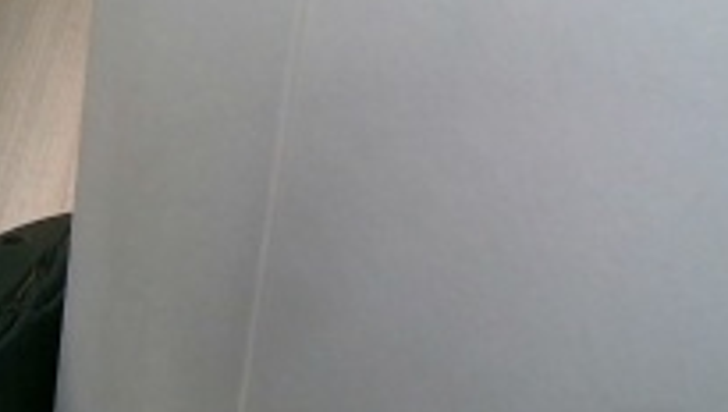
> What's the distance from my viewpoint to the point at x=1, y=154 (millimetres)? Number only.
191
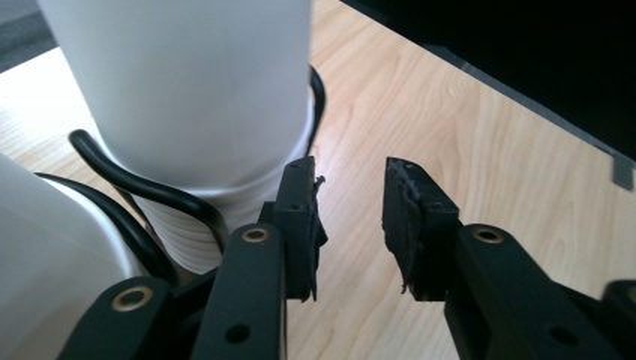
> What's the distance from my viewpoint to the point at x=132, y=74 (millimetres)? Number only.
82
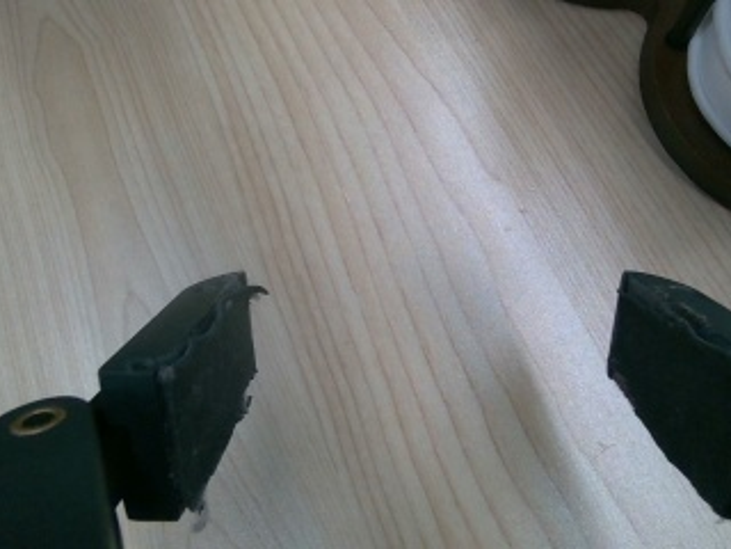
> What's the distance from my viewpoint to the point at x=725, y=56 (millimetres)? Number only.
130
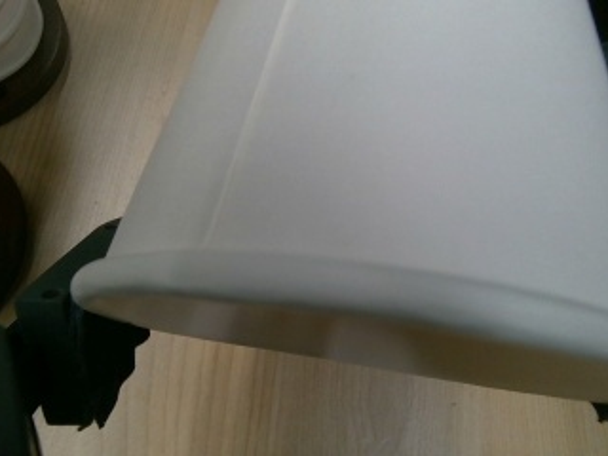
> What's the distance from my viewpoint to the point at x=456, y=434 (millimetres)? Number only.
192
